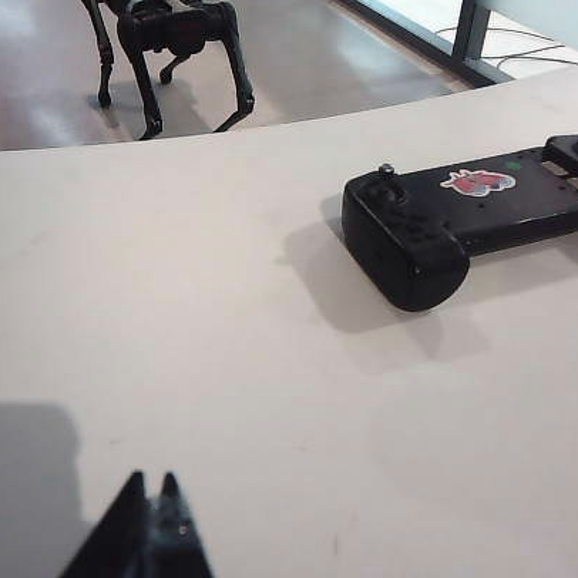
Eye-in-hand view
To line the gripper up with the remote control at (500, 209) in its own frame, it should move 19.5 cm right and 11.1 cm down.
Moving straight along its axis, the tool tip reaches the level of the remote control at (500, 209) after 32.0 cm.
